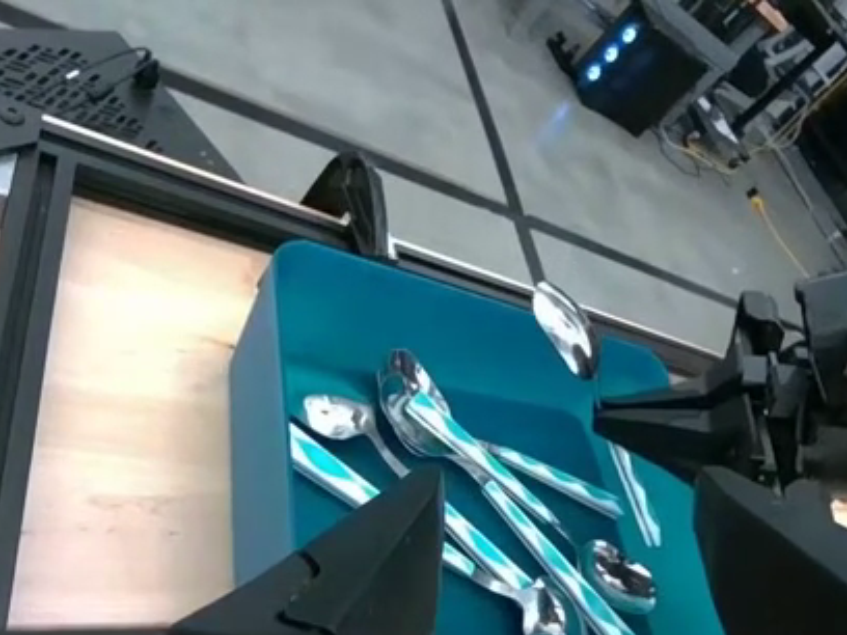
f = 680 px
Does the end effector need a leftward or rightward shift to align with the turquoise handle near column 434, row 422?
Pretty sure it's left.
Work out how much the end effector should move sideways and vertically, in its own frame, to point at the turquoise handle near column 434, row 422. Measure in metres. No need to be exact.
Go 0.05 m to the left and 0.08 m down.
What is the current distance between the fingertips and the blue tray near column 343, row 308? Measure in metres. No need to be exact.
Estimated at 0.23 m.
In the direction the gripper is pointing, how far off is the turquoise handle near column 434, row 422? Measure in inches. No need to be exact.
Approximately 8 in.
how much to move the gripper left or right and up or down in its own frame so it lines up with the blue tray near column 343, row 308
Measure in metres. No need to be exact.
In the gripper frame, pointing the fingers straight at the blue tray near column 343, row 308 calls for a shift of 0.09 m to the left and 0.02 m down.
